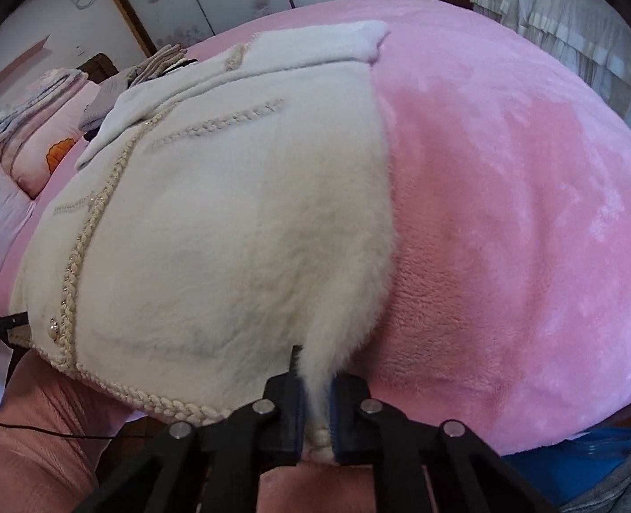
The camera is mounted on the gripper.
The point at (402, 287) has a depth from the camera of 10.9 centimetres.
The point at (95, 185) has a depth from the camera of 26.0 centimetres.
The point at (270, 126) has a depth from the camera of 17.6 centimetres.
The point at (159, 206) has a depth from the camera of 16.9 centimetres.
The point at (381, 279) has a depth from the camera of 10.8 centimetres.
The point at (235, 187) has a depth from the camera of 15.4 centimetres.
